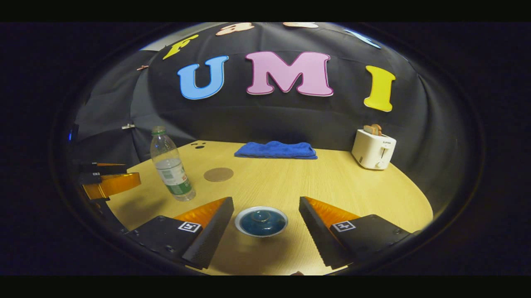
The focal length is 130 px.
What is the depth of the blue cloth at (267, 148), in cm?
59.7
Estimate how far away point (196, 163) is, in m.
0.515
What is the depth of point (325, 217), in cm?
9.2
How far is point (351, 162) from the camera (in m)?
0.479
